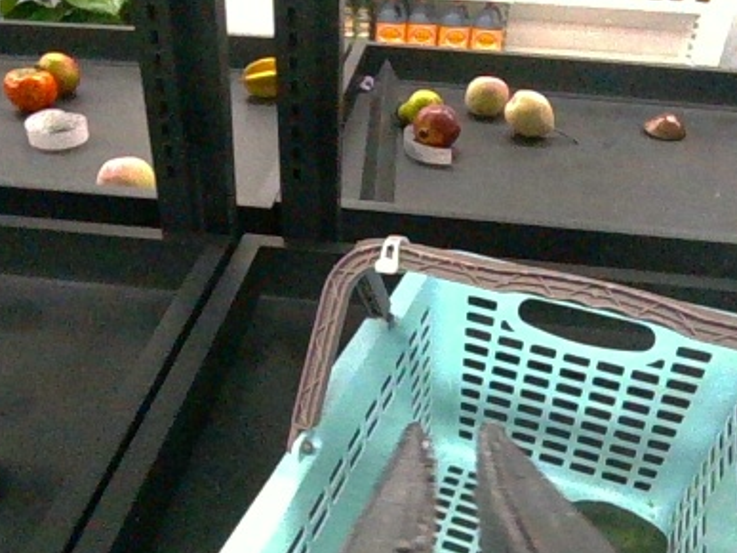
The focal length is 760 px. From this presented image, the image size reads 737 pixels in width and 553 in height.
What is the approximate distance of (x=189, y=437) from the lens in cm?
69.8

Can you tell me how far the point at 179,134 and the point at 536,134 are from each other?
76.3 centimetres

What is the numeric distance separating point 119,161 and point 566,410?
2.487 ft

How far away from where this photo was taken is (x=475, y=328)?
0.661 metres

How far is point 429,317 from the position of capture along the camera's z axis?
65.5cm

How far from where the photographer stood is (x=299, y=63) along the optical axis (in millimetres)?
830

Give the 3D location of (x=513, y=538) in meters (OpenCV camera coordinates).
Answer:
(0.016, 0.028, 0.081)

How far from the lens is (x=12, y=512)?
643mm

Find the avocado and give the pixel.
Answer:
(621, 536)

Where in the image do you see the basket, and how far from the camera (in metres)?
[598, 407], 0.648 metres

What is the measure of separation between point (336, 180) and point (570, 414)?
15.68 inches

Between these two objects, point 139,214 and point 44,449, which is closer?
point 44,449

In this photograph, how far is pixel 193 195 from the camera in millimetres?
911

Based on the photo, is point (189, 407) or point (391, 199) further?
point (391, 199)

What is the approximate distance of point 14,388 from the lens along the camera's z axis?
78.6 centimetres

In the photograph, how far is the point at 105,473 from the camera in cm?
60.5

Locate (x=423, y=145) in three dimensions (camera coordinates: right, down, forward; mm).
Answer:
(94, -225, 1289)

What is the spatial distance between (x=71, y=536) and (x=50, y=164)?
0.820 metres

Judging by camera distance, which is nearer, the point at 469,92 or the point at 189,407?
the point at 189,407
